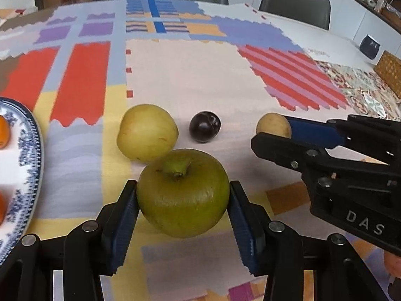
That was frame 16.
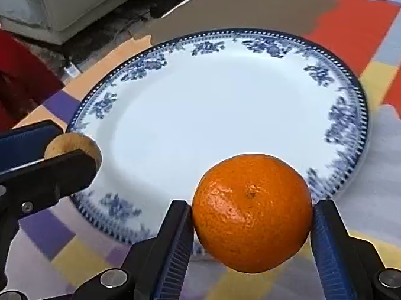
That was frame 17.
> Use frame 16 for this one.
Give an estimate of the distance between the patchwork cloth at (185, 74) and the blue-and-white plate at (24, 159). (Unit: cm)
Somewhere around 21.4 cm.
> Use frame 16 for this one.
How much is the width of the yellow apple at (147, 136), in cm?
The yellow apple at (147, 136): about 4.5 cm.
